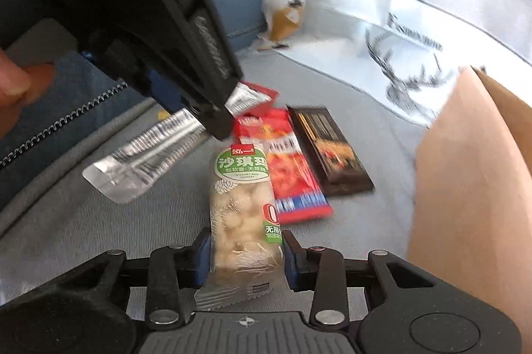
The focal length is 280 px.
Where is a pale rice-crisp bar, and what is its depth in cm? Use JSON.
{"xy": [243, 214], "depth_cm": 13.2}
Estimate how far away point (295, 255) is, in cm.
9.9
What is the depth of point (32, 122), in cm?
16.8
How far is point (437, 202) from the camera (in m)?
0.19
